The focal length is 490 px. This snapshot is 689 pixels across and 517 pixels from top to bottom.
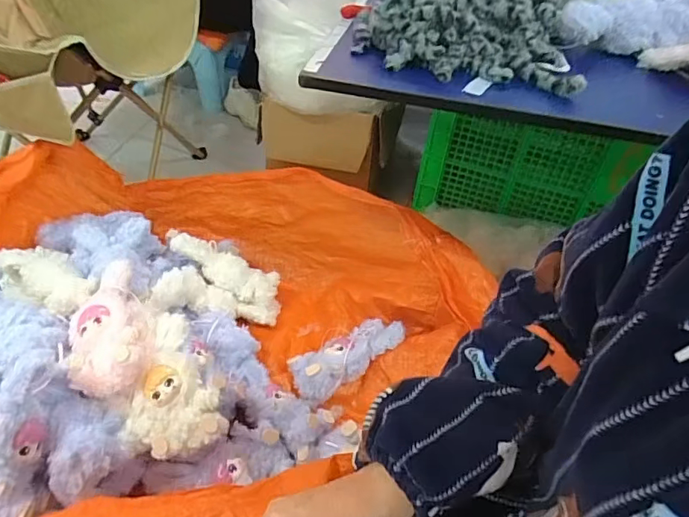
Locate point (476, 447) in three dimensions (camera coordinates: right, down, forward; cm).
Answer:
(8.7, 12.4, 32.0)

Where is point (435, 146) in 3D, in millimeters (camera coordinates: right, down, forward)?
(202, -247, 1075)

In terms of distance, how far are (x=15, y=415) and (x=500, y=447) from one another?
0.570m

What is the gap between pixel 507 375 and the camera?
34.8cm

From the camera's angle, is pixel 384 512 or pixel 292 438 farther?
pixel 292 438

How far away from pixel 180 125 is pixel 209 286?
0.798 meters

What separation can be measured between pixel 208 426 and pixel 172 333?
0.164 m

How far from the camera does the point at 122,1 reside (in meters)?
1.183

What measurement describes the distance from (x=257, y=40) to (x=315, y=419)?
2.766 ft

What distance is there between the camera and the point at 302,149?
115.7 centimetres

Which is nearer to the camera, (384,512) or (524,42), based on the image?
(384,512)

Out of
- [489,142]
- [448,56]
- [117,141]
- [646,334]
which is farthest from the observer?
[117,141]

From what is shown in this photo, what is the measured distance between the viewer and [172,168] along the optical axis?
142.5 centimetres

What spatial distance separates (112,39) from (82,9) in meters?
0.085

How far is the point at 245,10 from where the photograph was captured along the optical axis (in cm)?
145.5

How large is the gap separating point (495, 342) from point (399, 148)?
1333mm

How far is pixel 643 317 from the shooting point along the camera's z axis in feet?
0.736

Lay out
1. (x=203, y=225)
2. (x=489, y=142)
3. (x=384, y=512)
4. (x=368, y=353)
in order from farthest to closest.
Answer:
(x=203, y=225)
(x=489, y=142)
(x=368, y=353)
(x=384, y=512)

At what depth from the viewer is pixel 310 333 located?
97.8cm

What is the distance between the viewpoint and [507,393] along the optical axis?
1.095 feet

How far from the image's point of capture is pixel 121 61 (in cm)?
127.2

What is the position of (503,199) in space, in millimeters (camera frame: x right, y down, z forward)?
(356, -133, 1088)

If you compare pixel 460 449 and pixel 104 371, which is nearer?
pixel 460 449
